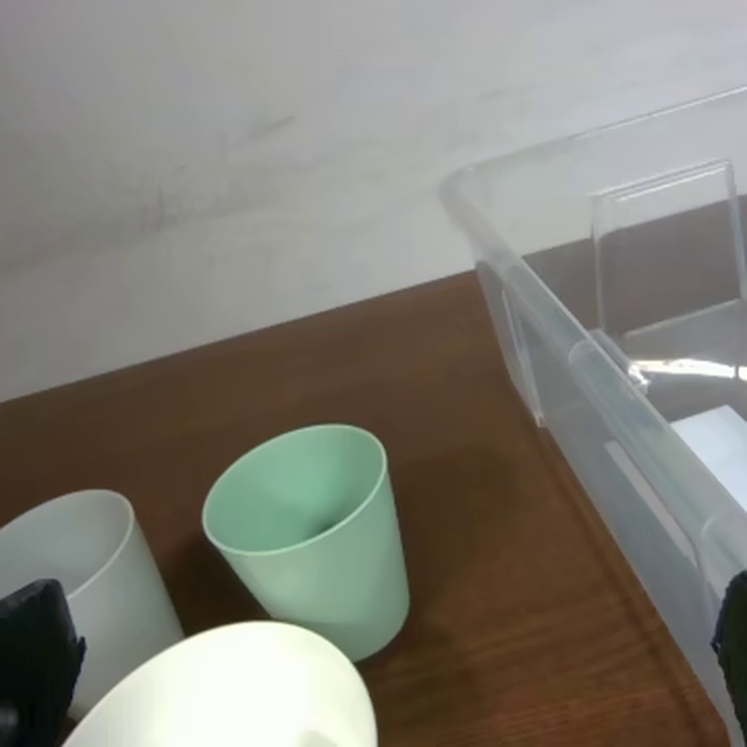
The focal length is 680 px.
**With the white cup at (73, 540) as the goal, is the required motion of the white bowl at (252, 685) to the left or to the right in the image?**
Left.

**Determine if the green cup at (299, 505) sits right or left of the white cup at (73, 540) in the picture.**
Right.

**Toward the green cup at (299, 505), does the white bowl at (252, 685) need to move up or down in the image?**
Up.

